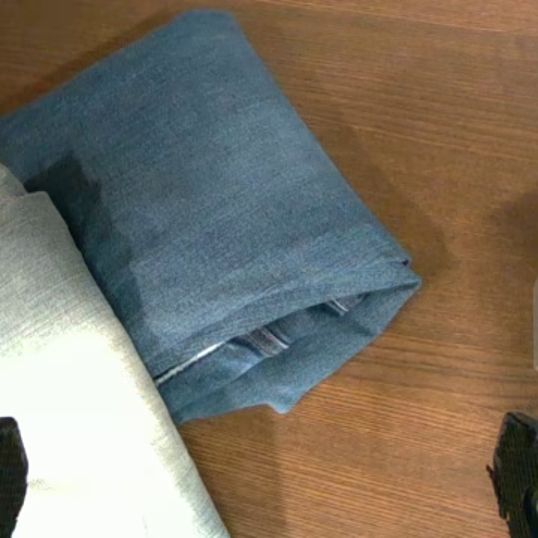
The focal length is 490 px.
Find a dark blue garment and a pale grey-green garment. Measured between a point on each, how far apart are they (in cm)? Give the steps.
Dark blue garment: at (251, 271), depth ≈ 26.4 cm
Pale grey-green garment: at (2, 342), depth ≈ 25.0 cm
Gap in the image plane ≈ 13.4 cm
Depth gap = 26.4 − 25.0 = 1.4 cm
Straight-line distance = √(gap in the image plane² + depth gap²) = √(13.4² + 1.4²) = 13.5 cm
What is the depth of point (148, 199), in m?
0.28
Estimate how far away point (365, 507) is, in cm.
28.0
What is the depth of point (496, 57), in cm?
35.7
